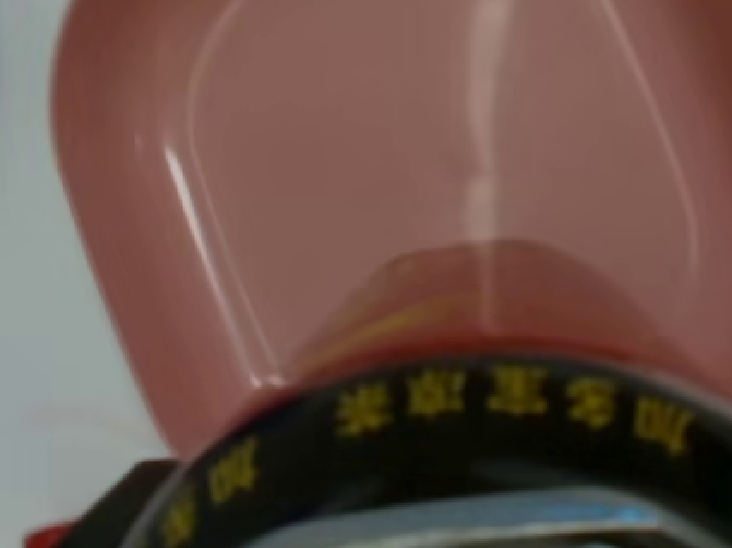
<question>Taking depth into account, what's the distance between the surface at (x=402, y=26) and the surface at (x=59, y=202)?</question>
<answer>about 0.090m</answer>
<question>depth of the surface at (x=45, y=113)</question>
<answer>about 0.250m</answer>
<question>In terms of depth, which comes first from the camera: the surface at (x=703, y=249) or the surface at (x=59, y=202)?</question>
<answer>the surface at (x=703, y=249)</answer>
